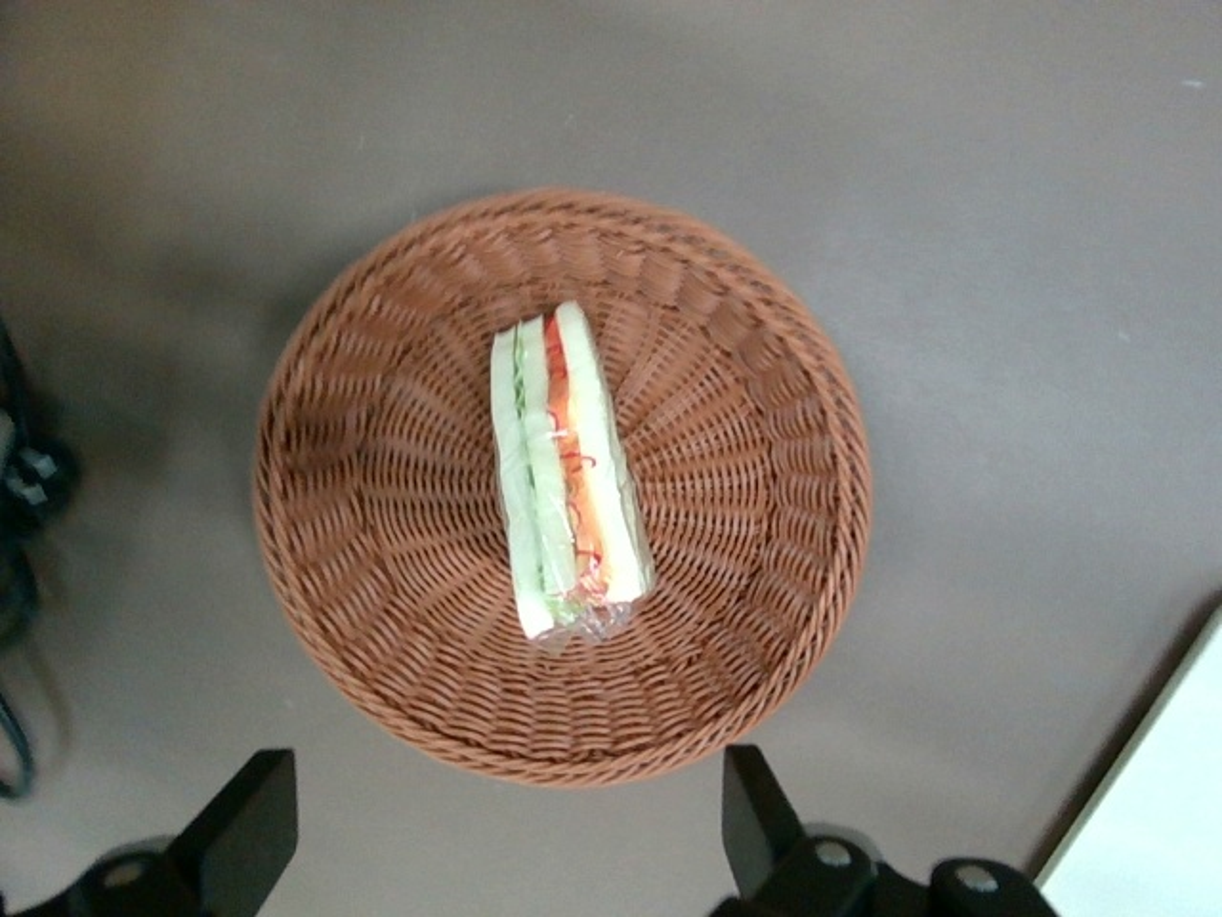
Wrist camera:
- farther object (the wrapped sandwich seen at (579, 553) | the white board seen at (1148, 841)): the white board
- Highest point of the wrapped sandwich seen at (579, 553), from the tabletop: 12.6 cm
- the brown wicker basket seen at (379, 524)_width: 28.8 cm
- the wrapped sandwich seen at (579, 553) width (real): 5.3 cm
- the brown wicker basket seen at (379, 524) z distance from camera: 39.8 cm
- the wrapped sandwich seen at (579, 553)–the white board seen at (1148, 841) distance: 41.5 cm
